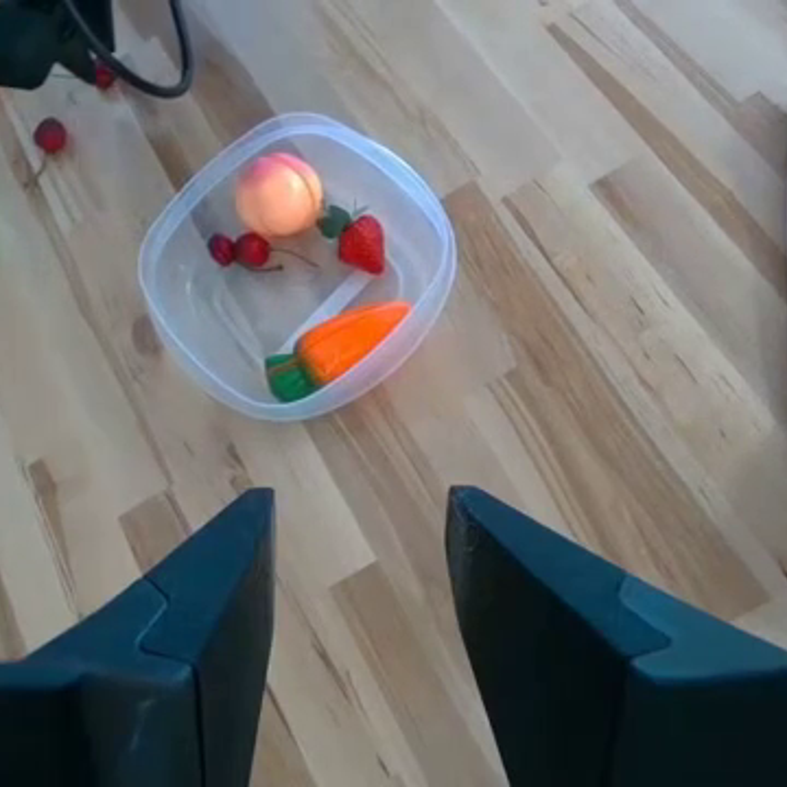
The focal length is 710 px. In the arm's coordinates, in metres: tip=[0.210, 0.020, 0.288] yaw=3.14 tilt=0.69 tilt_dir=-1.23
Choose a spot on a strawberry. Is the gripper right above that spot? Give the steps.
Strawberry: pixel (363, 237)
Spot straight below the gripper: (470, 581)
Gap right in the picture ≈ -0.047 m
Gap up in the picture ≈ 0.201 m
Picture right, in the arm's axes = (cos(yaw), sin(yaw)) = (cos(3.14), sin(3.14)) = (-1.000, 0.002)
Picture up, in the arm's axes = (-sin(yaw), cos(yaw)) = (-0.002, -1.000)
Move = gap right * picture right + gap up * picture up = -0.047 * (-1.000, 0.002) + 0.201 * (-0.002, -1.000) = (0.047, -0.201) m
Goal = tip + move = (0.210, 0.020) + (0.047, -0.201) = (0.257, -0.181) m
Distance to move = sqrt(0.047^2 + (-0.201)^2) = 0.206 m
Lined up (within 0.02 m)? 0.206 >= 0.02, so no
